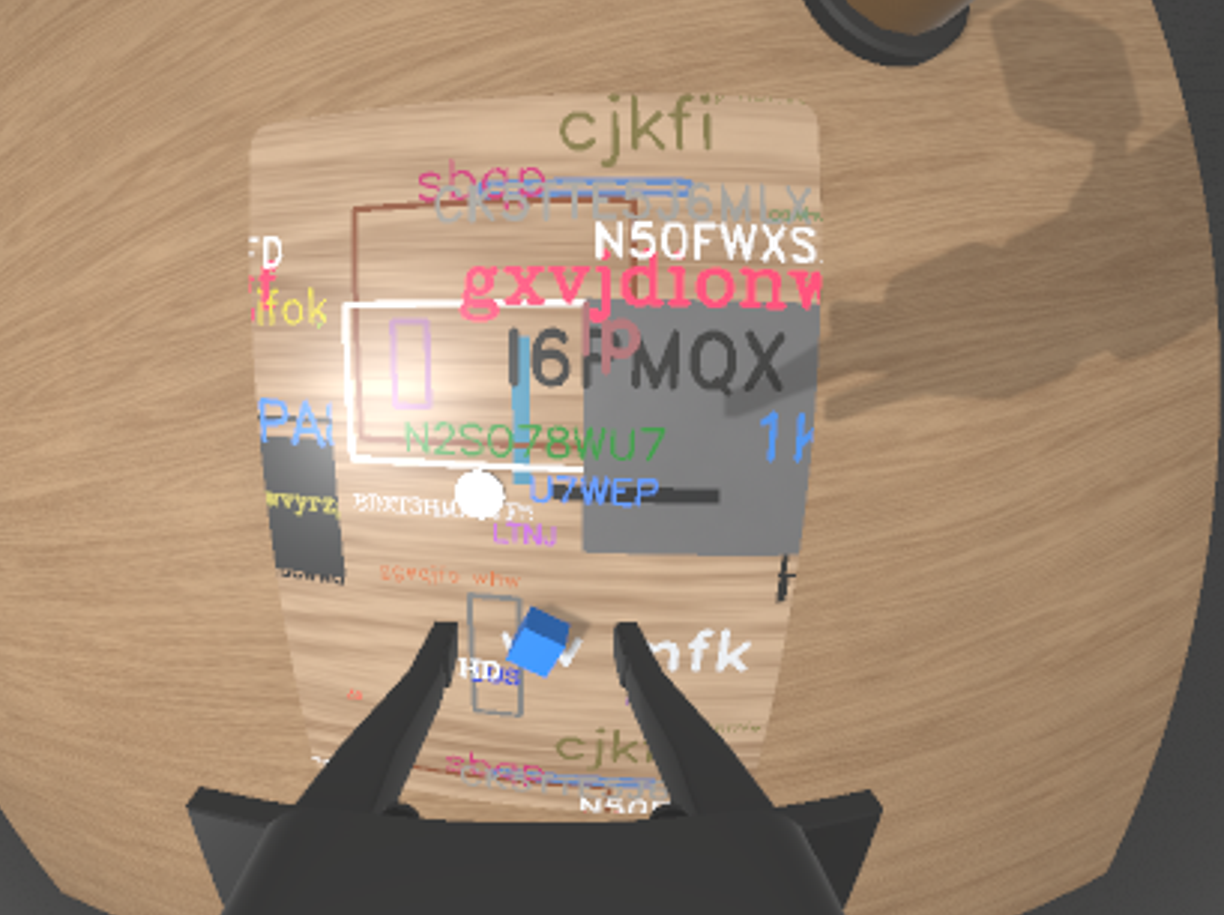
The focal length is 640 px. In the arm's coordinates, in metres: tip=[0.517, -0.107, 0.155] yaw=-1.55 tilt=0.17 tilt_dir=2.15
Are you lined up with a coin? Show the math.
Coin: pixel (480, 494)
Going straight down, the gripper lands at: (581, 467)
Gap right in the picture ≈ -0.049 m
Gap up in the picture ≈ -0.016 m
Picture right, in the arm's axes = (cos(yaw), sin(yaw)) = (cos(-1.55), sin(-1.55)) = (0.021, -1.000)
Picture up, in the arm's axes = (-sin(yaw), cos(yaw)) = (1.000, 0.021)
Move = gap right × picture right + gap up × picture up = -0.049 × (0.021, -1.000) + (-0.016) × (1.000, 0.021) = (-0.017, 0.049) m
Goal = tip + move = (0.517, -0.107) + (-0.017, 0.049) = (0.500, -0.058) m
Length of the move = √((-0.017)² + 0.049²) = 0.052 m
Lined up (within 0.02 m)? 0.052 ≥ 0.02, so no
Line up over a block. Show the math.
Block: pixel (537, 641)
Going straight down, the gripper lands at: (581, 467)
Gap right in the picture ≈ -0.018 m
Gap up in the picture ≈ -0.086 m
Picture right, in the arm's axes = (cos(yaw), sin(yaw)) = (cos(-1.55), sin(-1.55)) = (0.021, -1.000)
Picture up, in the arm's axes = (-sin(yaw), cos(yaw)) = (1.000, 0.021)
Move = gap right × picture right + gap up × picture up = -0.018 × (0.021, -1.000) + (-0.086) × (1.000, 0.021) = (-0.086, 0.016) m
Goal = tip + move = (0.517, -0.107) + (-0.086, 0.016) = (0.431, -0.091) m
Length of the move = √((-0.086)² + 0.016²) = 0.087 m
Lined up already (within 0.02 m)? 0.087 ≥ 0.02, so no
